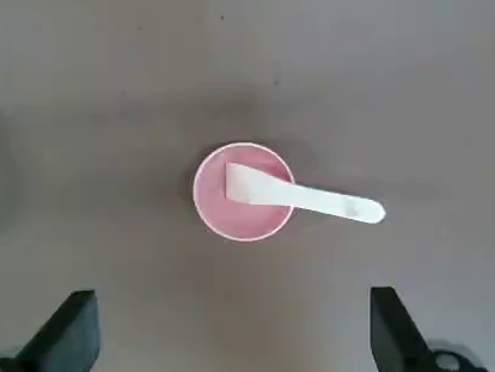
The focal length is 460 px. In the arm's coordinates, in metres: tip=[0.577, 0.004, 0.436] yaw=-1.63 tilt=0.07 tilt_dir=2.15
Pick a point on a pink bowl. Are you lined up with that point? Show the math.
Pink bowl: pixel (242, 223)
Spot straight below the gripper: (276, 119)
Error right in the image ~ -0.042 m
Error up in the image ~ -0.123 m
Image right, in the arm's axes = (cos(yaw), sin(yaw)) = (cos(-1.63), sin(-1.63)) = (-0.059, -0.998)
Image up, in the arm's axes = (-sin(yaw), cos(yaw)) = (0.998, -0.059)
Move = error right * image right + error up * image up = -0.042 * (-0.059, -0.998) + (-0.123) * (0.998, -0.059) = (-0.120, 0.049) m
Target = tip + move = (0.577, 0.004) + (-0.120, 0.049) = (0.457, 0.053) m
Distance to move = sqrt((-0.120)**2 + 0.049**2) = 0.130 m
Lined up (within 0.02 m)? 0.130 >= 0.02, so no
